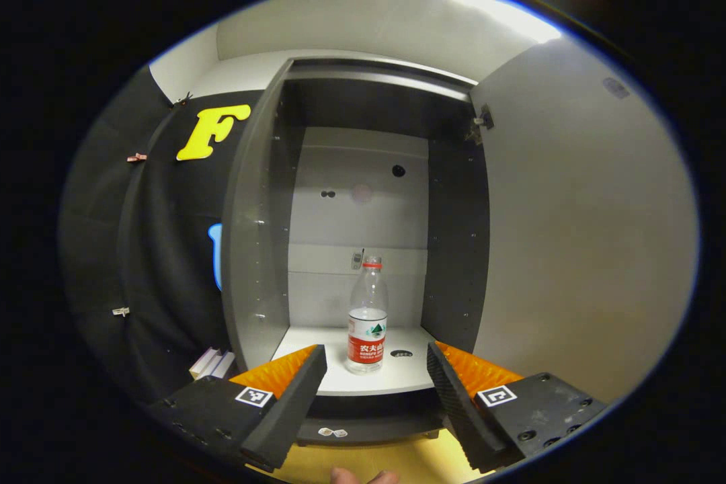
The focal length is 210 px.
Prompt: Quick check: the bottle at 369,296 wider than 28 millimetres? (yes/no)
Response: Yes.

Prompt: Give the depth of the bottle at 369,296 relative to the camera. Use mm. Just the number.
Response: 313

